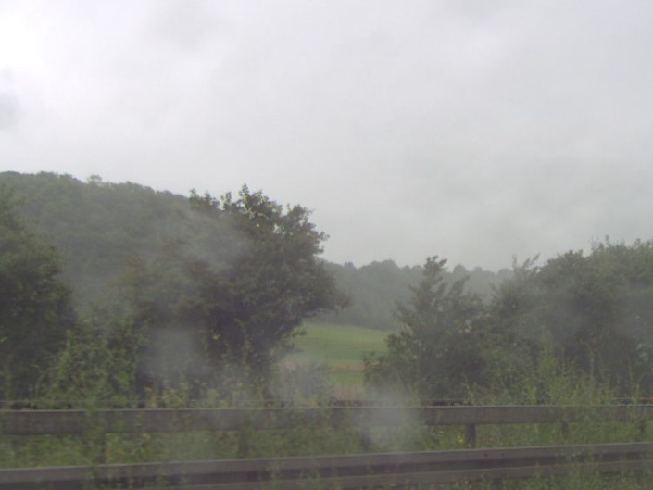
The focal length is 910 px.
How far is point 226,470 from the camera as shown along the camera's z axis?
7.54m

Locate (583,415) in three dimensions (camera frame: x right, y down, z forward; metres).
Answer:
(2.82, 1.80, 10.01)

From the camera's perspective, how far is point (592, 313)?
144 ft

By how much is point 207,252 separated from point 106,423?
25510 mm

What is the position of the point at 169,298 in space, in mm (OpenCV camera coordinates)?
(-5492, 1806, 31702)

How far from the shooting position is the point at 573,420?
32.5ft

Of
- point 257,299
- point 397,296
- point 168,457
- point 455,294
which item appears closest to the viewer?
point 168,457

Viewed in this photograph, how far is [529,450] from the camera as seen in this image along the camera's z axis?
9445 millimetres

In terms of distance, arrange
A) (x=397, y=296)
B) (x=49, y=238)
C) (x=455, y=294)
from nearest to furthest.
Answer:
(x=49, y=238) < (x=455, y=294) < (x=397, y=296)

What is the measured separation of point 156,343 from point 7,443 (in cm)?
2559

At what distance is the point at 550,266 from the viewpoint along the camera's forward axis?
4562 cm

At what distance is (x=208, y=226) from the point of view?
3399 cm

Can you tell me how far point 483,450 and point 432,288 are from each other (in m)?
30.3

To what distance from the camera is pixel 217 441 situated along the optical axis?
7.75 meters

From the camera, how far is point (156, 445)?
7.64 meters

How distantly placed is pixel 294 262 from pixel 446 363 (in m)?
8.80

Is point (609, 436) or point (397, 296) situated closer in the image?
point (609, 436)

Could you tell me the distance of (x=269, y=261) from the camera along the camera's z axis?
3359 centimetres

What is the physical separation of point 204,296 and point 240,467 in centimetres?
2459

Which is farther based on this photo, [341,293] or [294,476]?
[341,293]

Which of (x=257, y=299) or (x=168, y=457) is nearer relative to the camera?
(x=168, y=457)

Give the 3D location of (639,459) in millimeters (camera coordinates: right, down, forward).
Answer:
(3519, 2315, 10177)

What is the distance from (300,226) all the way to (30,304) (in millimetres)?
9969
